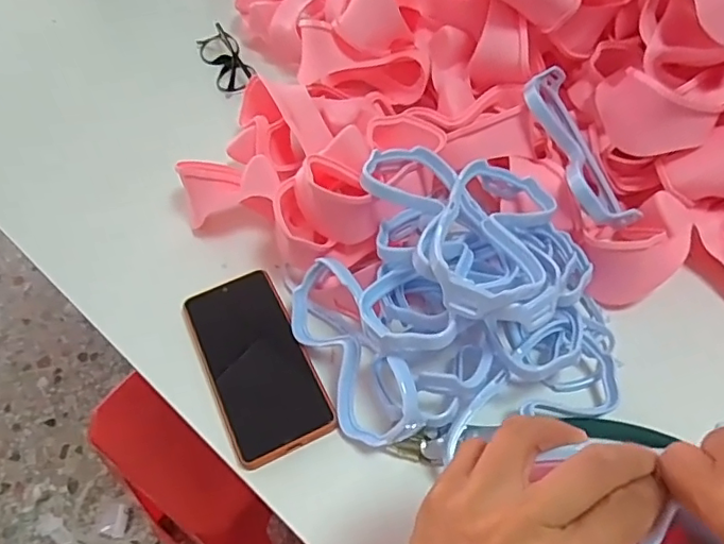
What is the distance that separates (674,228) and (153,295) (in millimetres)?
451

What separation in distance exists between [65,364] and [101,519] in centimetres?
41.3

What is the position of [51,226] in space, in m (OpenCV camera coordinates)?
(-0.313, -0.045, 0.600)

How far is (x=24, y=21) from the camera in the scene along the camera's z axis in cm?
82.7

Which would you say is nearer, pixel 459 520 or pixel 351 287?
pixel 459 520

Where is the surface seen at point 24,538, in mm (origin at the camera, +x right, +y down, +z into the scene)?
(-671, 530, 1186)

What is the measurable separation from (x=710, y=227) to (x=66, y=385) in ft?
4.49

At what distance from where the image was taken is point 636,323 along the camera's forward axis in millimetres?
795

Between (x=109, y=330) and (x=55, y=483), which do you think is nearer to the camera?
(x=109, y=330)

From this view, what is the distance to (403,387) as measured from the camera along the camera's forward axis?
0.40m

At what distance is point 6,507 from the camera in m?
1.23

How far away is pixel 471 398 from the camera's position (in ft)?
1.38

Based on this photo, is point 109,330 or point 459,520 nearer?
point 459,520

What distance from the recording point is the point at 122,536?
3.794 feet

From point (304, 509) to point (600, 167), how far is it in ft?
1.24

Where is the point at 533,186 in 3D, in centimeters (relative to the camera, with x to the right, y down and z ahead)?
(13.4, -6.7, 46.7)

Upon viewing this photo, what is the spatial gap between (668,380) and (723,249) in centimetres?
34.7

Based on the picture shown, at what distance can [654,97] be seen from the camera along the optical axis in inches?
18.32

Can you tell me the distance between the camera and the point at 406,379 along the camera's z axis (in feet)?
1.31

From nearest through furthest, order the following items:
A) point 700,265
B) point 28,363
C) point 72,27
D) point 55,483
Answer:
point 700,265 → point 72,27 → point 55,483 → point 28,363

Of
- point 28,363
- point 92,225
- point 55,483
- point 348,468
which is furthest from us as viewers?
point 28,363

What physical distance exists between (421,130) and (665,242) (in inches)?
8.63

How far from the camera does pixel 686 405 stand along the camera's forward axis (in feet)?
2.47
